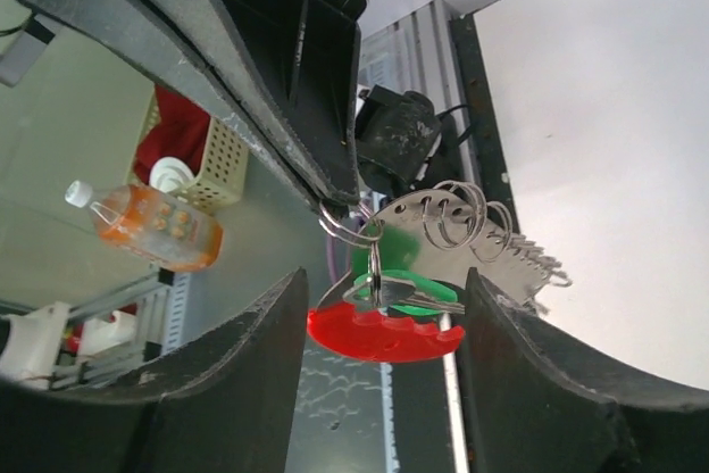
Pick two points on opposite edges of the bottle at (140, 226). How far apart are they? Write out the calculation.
True span: about 8.6 cm
Opposite edges: (129, 251), (157, 189)
Span in pixels = sqrt((157 - 129)^2 + (251 - 189)^2) = 68 px
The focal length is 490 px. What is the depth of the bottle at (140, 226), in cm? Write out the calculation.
Distance from the camera = focal length * true span / span in pixels = 490 * 8.6 / 68 = 62.0 cm
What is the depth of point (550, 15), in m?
0.568
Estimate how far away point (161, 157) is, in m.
0.790
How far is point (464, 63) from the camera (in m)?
0.617
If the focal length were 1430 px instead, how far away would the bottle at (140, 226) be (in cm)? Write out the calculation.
Distance from the camera = focal length * true span / span in pixels = 1430 * 8.6 / 68 = 180.9 cm
